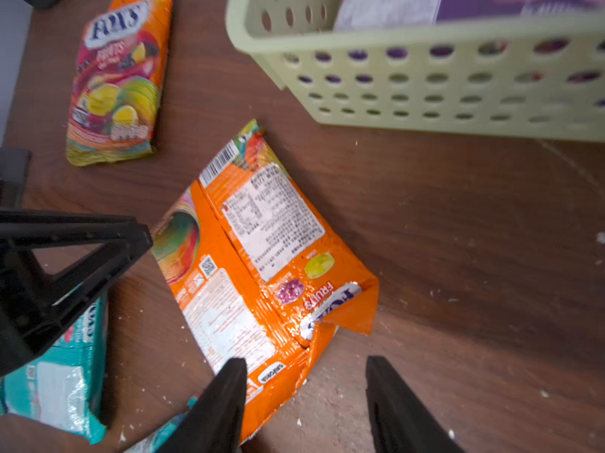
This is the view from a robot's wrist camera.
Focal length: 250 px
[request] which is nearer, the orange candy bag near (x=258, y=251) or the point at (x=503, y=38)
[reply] the point at (x=503, y=38)
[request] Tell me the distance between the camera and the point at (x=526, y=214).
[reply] 142 millimeters
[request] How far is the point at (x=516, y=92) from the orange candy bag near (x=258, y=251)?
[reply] 152 millimeters
